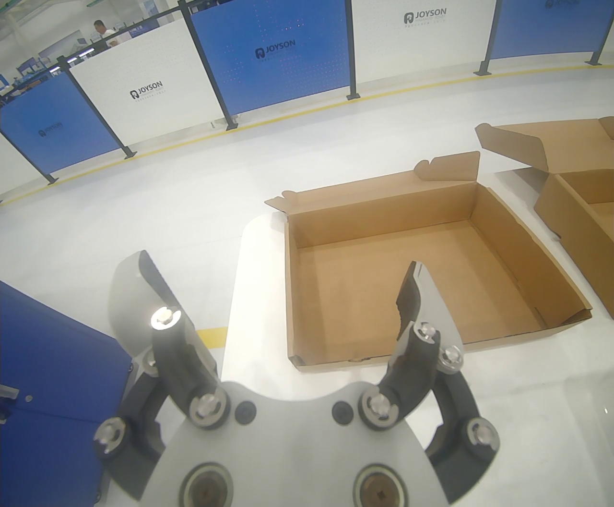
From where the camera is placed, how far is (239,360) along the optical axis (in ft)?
1.039

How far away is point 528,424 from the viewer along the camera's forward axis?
0.687ft

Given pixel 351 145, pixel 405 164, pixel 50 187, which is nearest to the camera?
pixel 405 164

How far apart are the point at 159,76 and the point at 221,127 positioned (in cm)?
81.7

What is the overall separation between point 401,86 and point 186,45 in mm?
2383

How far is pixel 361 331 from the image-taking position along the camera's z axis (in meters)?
0.305

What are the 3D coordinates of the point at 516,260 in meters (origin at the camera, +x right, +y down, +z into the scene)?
(0.297, 0.010, 0.296)

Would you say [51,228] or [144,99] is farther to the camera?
[144,99]

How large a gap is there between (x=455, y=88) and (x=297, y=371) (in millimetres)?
3311

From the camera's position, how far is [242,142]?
2.520 meters

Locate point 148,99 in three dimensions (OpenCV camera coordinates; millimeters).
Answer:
(-1735, -1787, 2532)

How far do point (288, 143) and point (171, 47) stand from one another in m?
1.548

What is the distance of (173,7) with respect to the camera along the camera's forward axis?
1.912m

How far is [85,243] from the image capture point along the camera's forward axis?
6.311 feet

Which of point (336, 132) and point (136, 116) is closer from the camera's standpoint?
point (336, 132)

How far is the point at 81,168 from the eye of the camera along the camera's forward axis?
124.52 inches

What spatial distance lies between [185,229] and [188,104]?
1.851 m

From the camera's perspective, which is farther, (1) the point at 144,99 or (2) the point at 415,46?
(1) the point at 144,99

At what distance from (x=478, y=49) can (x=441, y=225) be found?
3.280 meters

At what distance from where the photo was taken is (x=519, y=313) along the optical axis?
0.274 meters

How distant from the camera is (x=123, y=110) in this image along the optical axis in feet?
8.497

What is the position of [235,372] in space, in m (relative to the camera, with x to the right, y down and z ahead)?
(-0.085, 0.162, 0.308)

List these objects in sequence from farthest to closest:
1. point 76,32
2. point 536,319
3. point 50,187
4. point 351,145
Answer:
point 50,187, point 76,32, point 351,145, point 536,319
